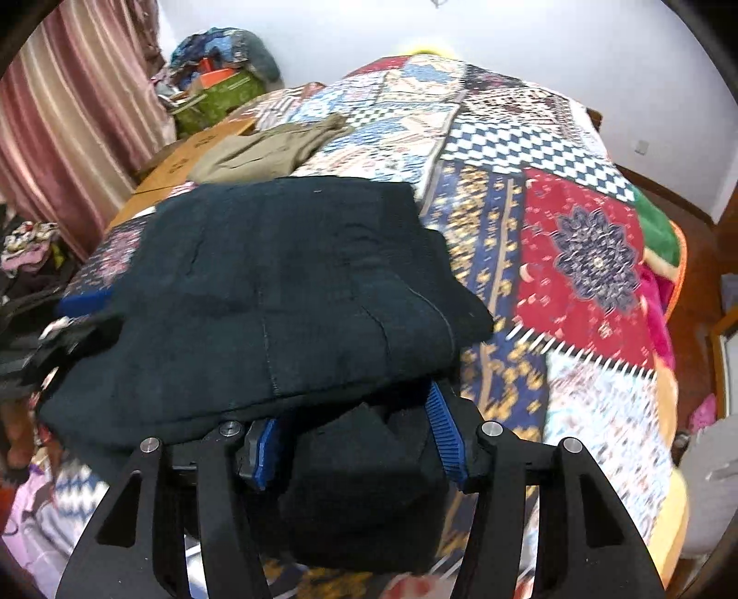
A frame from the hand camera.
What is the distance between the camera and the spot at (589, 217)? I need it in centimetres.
20.9 centimetres.
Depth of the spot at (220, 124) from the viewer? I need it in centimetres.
88.0 centimetres.
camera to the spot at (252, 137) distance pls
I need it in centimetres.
42.0 centimetres.
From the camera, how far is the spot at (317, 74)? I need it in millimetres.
1221 millimetres.
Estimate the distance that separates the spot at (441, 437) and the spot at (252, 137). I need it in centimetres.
52.8 centimetres.
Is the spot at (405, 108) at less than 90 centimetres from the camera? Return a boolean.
True
